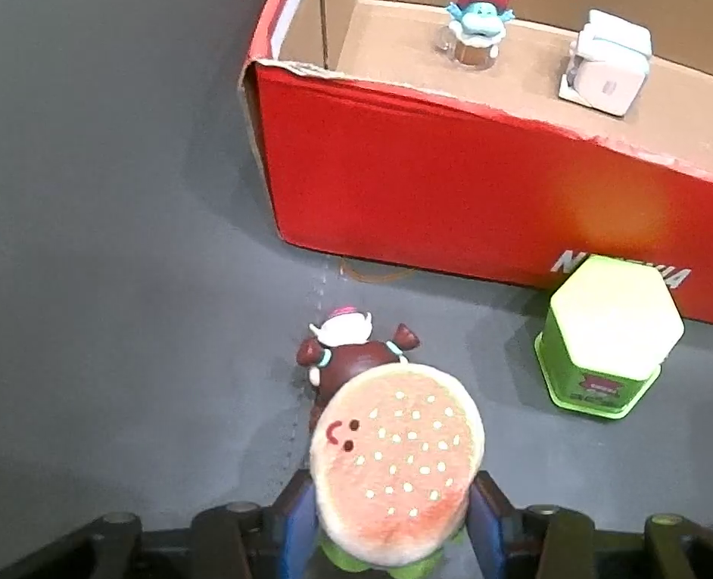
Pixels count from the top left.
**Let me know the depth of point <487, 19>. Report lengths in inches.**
8.5 in

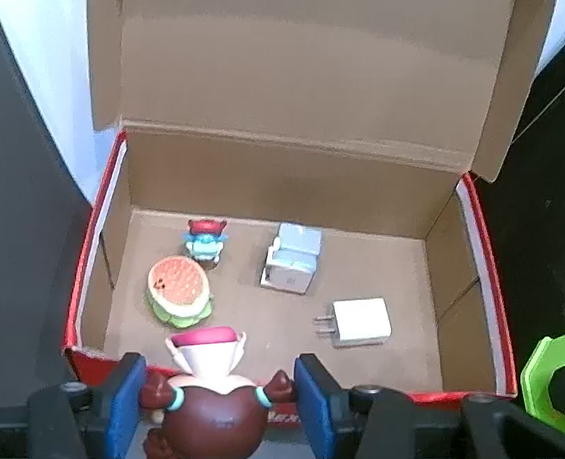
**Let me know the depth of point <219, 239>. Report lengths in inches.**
14.7 in

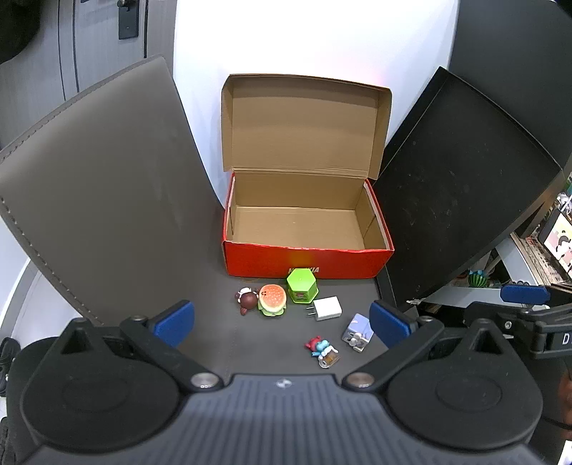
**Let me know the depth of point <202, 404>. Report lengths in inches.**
1.7 in

